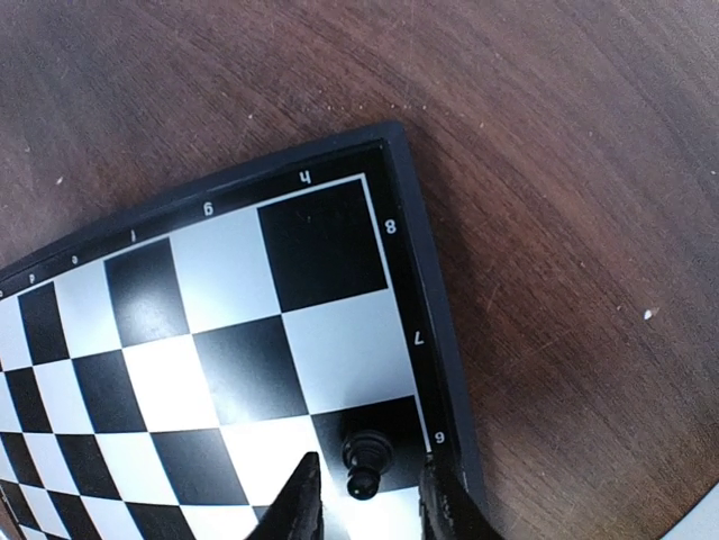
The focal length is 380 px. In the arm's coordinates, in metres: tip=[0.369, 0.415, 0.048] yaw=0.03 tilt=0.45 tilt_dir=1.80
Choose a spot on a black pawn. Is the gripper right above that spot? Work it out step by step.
Black pawn: pixel (367, 455)
Where the gripper would land: (371, 470)
Offset right in the picture ≈ -0.002 m
Offset up in the picture ≈ 0.001 m
Picture right, in the arm's axes = (cos(yaw), sin(yaw)) = (cos(0.03), sin(0.03)) = (1.000, 0.030)
Picture up, in the arm's axes = (-sin(yaw), cos(yaw)) = (-0.030, 1.000)
Move = offset right · picture right + offset up · picture up = -0.002 · (1.000, 0.030) + 0.001 · (-0.030, 1.000) = (-0.002, 0.001) m
Goal = tip + move = (0.369, 0.415) + (-0.002, 0.001) = (0.367, 0.416) m
Length of the move = √((-0.002)² + 0.001²) = 0.002 m
Lined up (within 0.02 m)? 0.002 < 0.02, so yes
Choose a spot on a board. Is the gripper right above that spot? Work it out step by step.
Board: pixel (200, 340)
Where the gripper would land: (371, 470)
Offset right in the picture ≈ -0.054 m
Offset up in the picture ≈ 0.034 m
Picture right, in the arm's axes = (cos(yaw), sin(yaw)) = (cos(0.03), sin(0.03)) = (1.000, 0.030)
Picture up, in the arm's axes = (-sin(yaw), cos(yaw)) = (-0.030, 1.000)
Move = offset right · picture right + offset up · picture up = -0.054 · (1.000, 0.030) + 0.034 · (-0.030, 1.000) = (-0.055, 0.032) m
Goal = tip + move = (0.369, 0.415) + (-0.055, 0.032) = (0.314, 0.447) m
Length of the move = √((-0.055)² + 0.032²) = 0.064 m
Lined up (within 0.02 m)? 0.064 ≥ 0.02, so no
